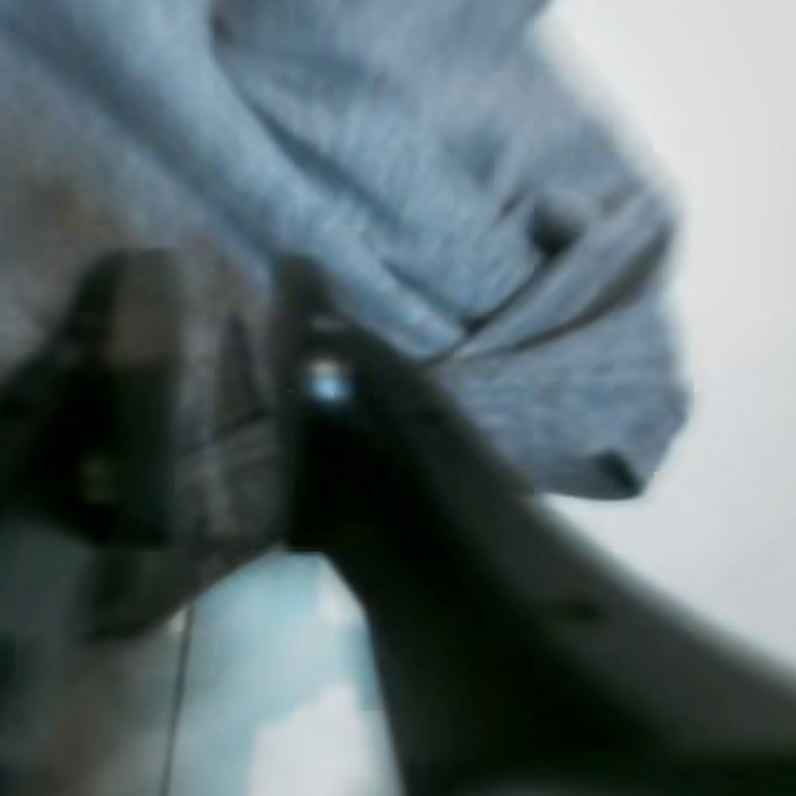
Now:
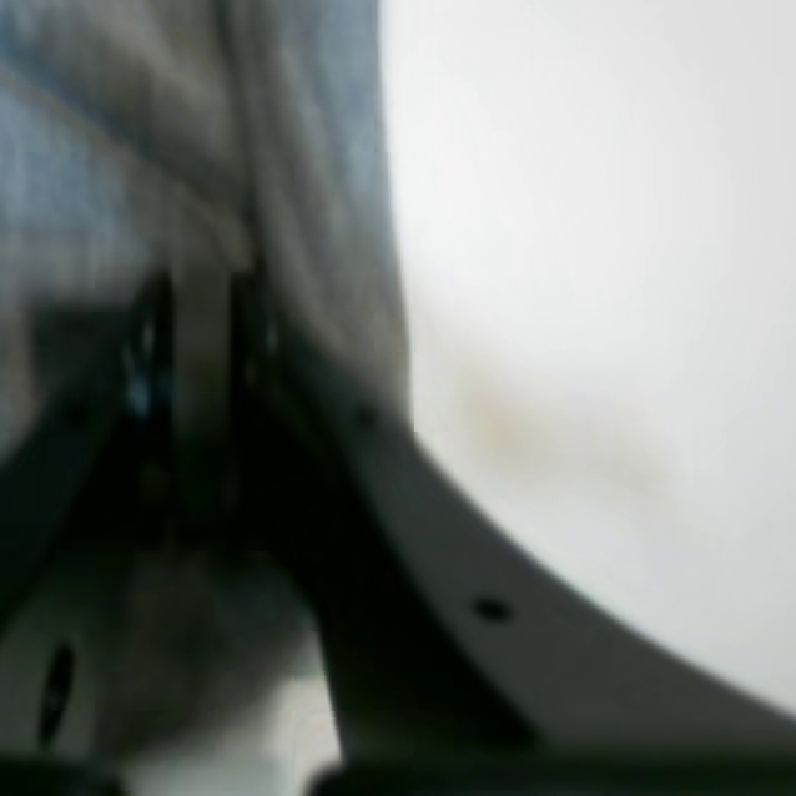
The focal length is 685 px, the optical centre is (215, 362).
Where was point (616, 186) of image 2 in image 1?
[727, 74]
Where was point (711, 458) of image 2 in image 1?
out of view
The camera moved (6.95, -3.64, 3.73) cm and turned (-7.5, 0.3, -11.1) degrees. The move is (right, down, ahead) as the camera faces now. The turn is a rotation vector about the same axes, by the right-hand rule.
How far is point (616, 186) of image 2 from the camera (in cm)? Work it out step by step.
In image 1: (727, 74)
Lens distortion: small
Corrected for the turn = (727, 74) rotated by (7.5, -0.3, 11.1) degrees = (807, 77)
Disparity in x = 807 − 616 = 191 px
Pixels from centre = 807 − 215 = 592 px
Depth = (focal length × move right − pixels from centre × move ahead) / disparity = (685 × 6.95 − 592 × 3.73) / 191 = (4760.75 − 2208.16) / 191 = 2552.59 / 191 = 13.4 cm
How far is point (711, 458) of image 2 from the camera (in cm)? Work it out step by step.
In image 1: out of view, so can't triangulate
Depth ≈ 14.9 cm
